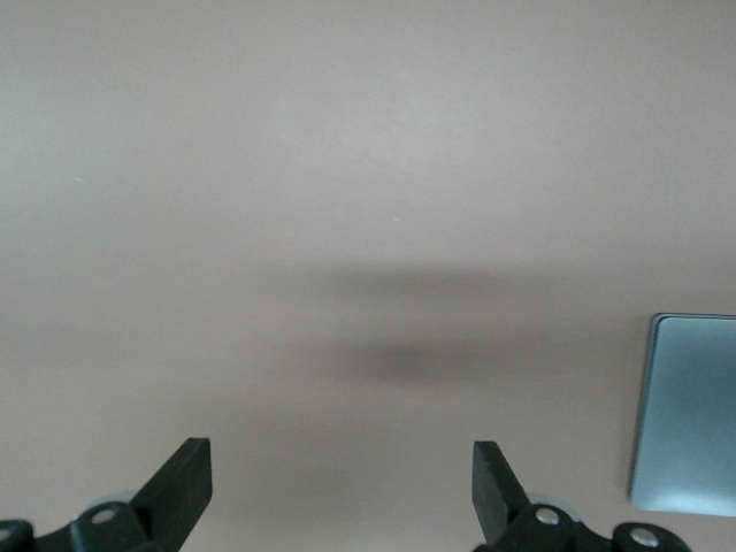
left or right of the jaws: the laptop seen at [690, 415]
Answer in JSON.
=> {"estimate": "right"}
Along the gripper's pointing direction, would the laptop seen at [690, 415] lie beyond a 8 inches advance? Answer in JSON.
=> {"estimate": true}
